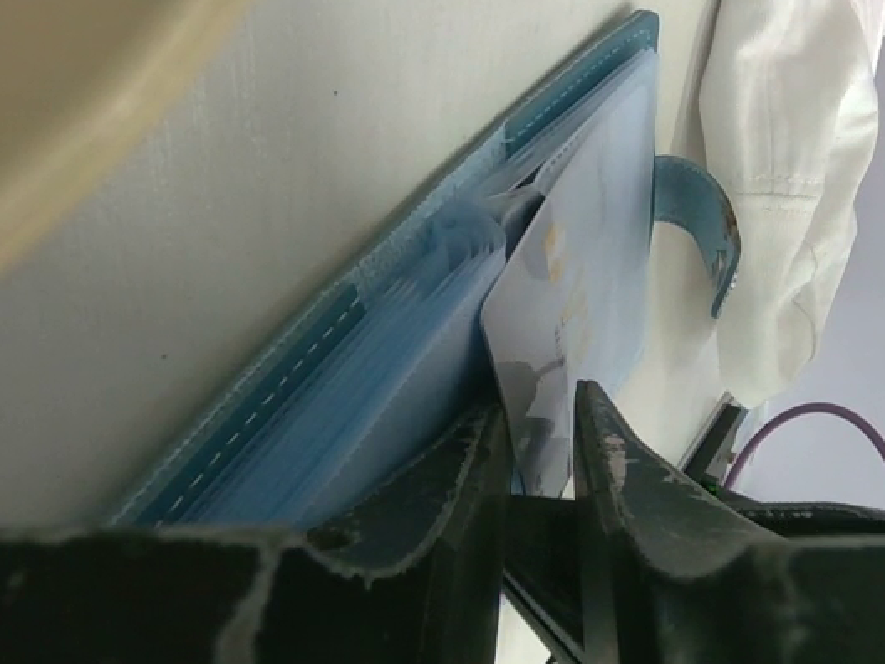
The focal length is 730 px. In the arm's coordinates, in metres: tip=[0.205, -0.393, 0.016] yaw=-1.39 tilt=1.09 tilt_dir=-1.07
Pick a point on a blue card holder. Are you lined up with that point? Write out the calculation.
Blue card holder: at (225, 436)
Spot straight below the gripper: (536, 396)
Gap right in the picture: about -0.064 m
Gap up in the picture: about 0.040 m (measured parallel to the ground, though from here the point appears below the landing spot)
Picture right, in the arm's axes = (cos(yaw), sin(yaw)) = (cos(-1.39), sin(-1.39)) = (0.180, -0.984)
Picture up, in the arm's axes = (-sin(yaw), cos(yaw)) = (0.984, 0.180)
Move = gap right * picture right + gap up * picture up = -0.064 * (0.180, -0.984) + 0.040 * (0.984, 0.180) = (0.028, 0.070) m
New position = tip + move = (0.205, -0.393) + (0.028, 0.070) = (0.233, -0.323) m
Distance to move = sqrt(0.028^2 + 0.070^2) = 0.075 m
Lined up (within 0.02 m)? 0.075 >= 0.02, so no
